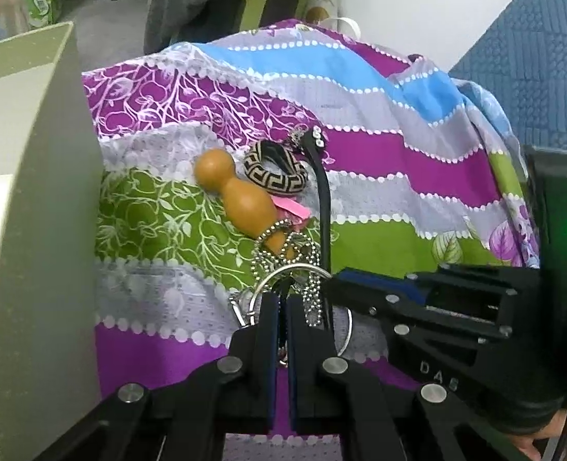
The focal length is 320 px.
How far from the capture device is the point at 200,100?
23.5 centimetres

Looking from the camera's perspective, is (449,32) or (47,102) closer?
(47,102)

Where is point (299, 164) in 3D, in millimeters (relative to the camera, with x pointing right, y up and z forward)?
(12, 49, 235)

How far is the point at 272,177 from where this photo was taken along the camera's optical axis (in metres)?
0.209

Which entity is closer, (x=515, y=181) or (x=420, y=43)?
(x=515, y=181)

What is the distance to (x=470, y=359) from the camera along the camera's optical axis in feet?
0.341

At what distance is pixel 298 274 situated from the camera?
200mm

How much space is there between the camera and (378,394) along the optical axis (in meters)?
0.068

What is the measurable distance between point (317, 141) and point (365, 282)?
5.12 inches

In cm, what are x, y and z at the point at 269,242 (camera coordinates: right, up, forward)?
(-0.9, -0.7, 19.6)

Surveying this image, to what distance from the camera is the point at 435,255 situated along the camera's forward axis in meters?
0.257

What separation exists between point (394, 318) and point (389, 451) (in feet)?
0.325

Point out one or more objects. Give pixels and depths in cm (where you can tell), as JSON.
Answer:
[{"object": "patterned black-and-tan ring-shaped bracelet", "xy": [278, 177]}, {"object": "orange gourd pendant", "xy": [236, 198], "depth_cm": 19.2}, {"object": "black strap", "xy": [324, 203], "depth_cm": 23.0}, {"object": "pink clip", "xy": [293, 208], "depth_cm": 21.3}, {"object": "striped floral cloth", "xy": [392, 162], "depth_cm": 27.8}, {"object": "open box", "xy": [45, 234], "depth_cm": 8.6}]

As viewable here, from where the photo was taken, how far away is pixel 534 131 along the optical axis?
0.276 meters

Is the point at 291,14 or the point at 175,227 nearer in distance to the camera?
the point at 175,227

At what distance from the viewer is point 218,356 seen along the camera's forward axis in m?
0.150

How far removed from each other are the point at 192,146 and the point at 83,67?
3.153ft

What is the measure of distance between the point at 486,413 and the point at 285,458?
0.345ft
